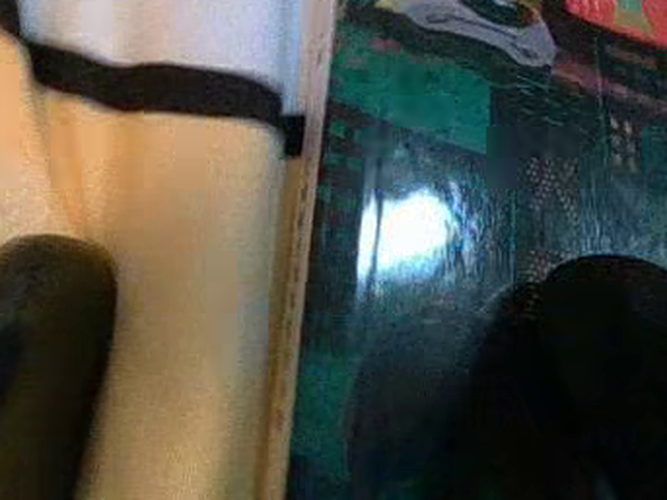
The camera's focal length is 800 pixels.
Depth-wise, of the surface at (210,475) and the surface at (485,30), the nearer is the surface at (210,475).
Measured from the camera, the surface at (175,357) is 8.8 cm away.
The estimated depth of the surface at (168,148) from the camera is 9.5 cm.
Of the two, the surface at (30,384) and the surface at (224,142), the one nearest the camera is the surface at (30,384).
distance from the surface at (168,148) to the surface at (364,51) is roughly 2.9 cm
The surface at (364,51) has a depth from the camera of 10.3 cm.
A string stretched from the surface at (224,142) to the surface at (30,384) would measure 3.7 cm.
